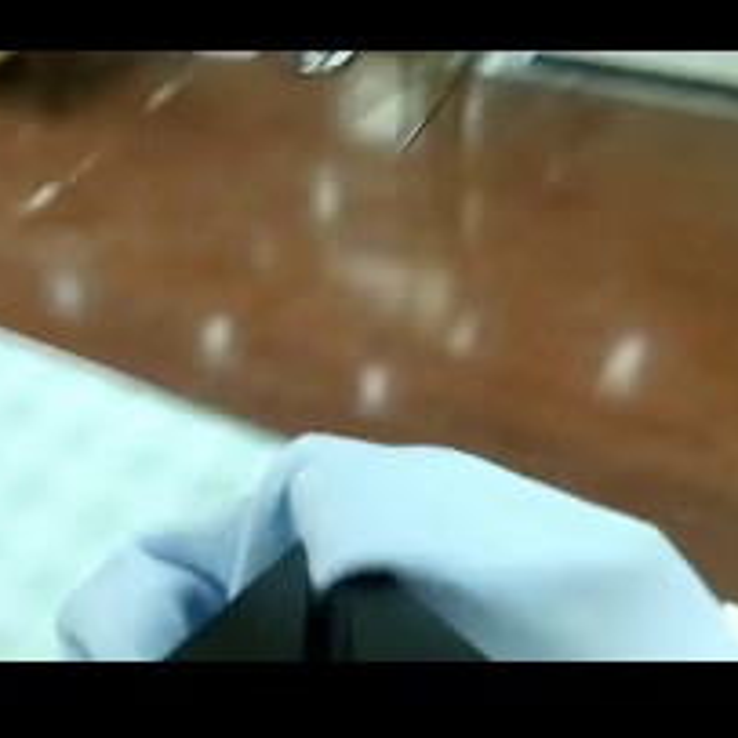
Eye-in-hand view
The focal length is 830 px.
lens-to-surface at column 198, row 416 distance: 82 cm.
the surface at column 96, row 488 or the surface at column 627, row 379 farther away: The surface at column 627, row 379.
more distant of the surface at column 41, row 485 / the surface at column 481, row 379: The surface at column 481, row 379.
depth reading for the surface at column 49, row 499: 75 cm.
